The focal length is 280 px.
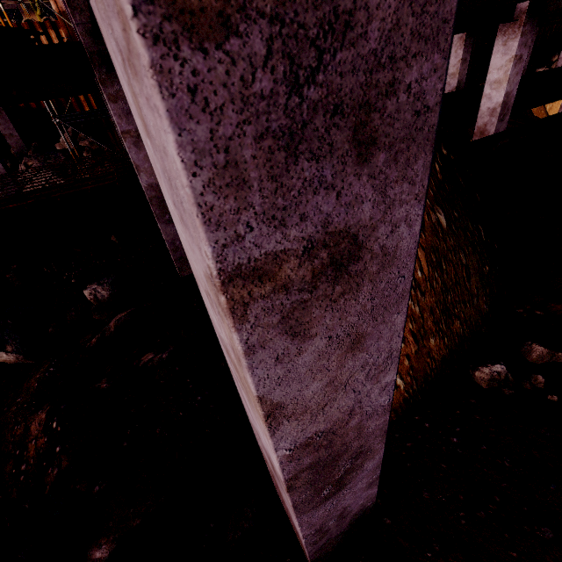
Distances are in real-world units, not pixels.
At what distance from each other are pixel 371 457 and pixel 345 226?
146 centimetres

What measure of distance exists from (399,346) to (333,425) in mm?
418

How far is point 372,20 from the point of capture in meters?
0.48

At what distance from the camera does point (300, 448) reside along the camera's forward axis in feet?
3.61

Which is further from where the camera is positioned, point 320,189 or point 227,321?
point 227,321

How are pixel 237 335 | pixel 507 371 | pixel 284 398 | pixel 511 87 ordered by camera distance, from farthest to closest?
pixel 511 87
pixel 507 371
pixel 284 398
pixel 237 335

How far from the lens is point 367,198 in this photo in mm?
662

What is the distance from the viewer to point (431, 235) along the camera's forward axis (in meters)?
2.95

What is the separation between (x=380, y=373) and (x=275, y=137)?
0.98 meters

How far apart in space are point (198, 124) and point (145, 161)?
506 centimetres

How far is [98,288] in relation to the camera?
20.7 ft

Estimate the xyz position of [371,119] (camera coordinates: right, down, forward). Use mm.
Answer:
(184, -327, 570)

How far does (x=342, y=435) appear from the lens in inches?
48.6

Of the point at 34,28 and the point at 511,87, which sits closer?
the point at 511,87

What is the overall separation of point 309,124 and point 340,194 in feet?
0.54

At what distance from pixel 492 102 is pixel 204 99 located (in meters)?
11.3

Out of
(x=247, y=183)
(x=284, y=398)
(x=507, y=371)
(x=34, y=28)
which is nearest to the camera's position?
(x=247, y=183)

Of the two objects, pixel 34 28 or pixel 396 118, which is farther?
pixel 34 28

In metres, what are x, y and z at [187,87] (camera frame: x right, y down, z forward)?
(-0.13, -0.28, 0.40)

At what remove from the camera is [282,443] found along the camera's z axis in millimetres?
1015

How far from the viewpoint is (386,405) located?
1316 millimetres

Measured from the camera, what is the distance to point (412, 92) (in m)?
0.59

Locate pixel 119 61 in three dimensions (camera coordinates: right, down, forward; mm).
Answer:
(-354, -484, 618)
